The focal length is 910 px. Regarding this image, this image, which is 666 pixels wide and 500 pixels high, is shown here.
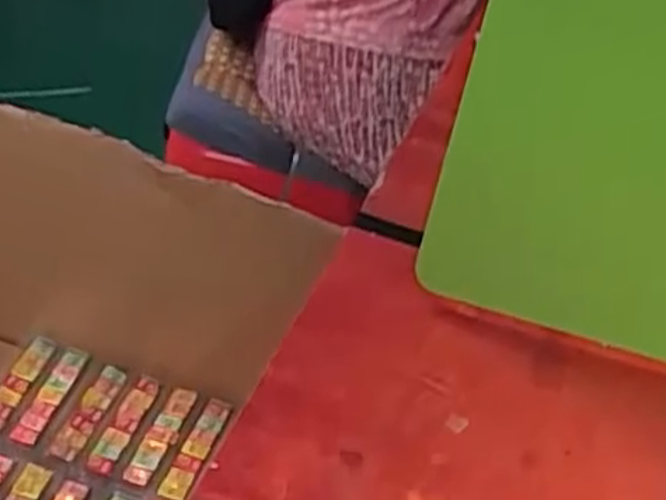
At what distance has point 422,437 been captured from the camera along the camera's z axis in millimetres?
525

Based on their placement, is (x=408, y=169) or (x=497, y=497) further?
(x=408, y=169)

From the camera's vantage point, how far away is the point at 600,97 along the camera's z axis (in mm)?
669

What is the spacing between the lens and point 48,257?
926mm

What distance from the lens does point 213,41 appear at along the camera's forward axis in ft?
4.265

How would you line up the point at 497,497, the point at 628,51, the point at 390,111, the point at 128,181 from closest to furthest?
the point at 497,497
the point at 628,51
the point at 128,181
the point at 390,111

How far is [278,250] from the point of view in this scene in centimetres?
79.4

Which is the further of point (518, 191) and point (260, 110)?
point (260, 110)

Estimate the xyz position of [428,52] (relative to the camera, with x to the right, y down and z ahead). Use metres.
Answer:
(0.110, -0.229, 1.110)

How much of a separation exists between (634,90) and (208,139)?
65.1 cm

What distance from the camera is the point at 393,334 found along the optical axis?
0.583 metres

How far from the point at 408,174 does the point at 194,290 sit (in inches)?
10.09

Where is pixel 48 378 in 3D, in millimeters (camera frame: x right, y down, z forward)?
(-293, 131, 915)

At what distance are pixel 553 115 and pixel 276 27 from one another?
1.721ft

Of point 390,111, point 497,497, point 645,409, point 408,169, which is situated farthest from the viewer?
point 390,111

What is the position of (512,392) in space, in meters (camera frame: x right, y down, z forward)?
(0.109, 0.088, 0.561)

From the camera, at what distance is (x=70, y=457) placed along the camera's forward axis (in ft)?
2.810

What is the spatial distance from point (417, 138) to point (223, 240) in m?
0.194

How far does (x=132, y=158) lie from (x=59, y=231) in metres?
0.156

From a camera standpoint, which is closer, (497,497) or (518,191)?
(497,497)

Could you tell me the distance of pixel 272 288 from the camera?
2.719 feet

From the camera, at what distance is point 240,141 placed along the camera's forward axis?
1.192m

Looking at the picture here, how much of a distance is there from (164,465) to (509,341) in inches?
16.32
